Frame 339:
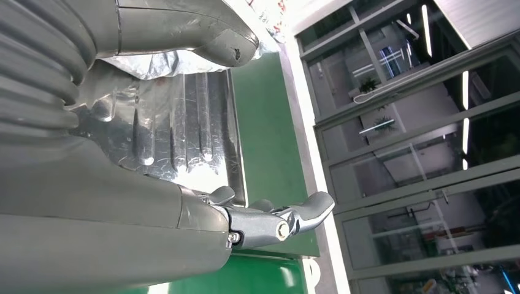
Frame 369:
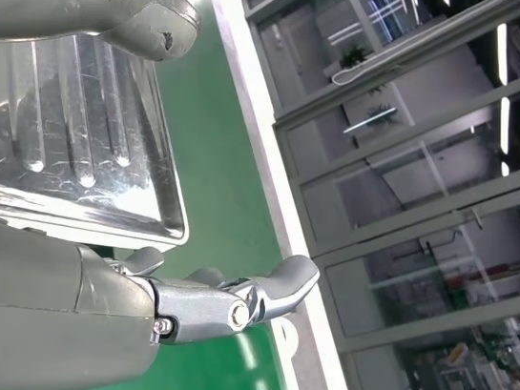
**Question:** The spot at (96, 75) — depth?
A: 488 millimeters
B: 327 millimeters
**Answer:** B

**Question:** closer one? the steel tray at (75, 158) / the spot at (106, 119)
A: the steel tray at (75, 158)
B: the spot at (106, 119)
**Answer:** A

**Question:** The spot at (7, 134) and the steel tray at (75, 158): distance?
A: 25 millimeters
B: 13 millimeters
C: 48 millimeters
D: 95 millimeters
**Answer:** C

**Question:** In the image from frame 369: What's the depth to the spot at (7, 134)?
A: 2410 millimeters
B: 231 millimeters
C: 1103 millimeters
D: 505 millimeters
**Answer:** B

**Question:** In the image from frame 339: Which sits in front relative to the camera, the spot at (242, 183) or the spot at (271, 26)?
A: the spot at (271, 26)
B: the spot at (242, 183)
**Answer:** B

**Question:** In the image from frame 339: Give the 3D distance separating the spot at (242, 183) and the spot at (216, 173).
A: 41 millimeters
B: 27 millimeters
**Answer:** A

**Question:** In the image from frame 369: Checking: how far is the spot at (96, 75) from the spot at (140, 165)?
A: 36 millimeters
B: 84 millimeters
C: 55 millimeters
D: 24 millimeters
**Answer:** B

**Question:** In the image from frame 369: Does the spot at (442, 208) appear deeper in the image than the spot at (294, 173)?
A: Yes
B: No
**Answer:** B

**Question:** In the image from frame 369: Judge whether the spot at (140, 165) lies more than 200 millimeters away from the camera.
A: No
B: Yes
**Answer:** B

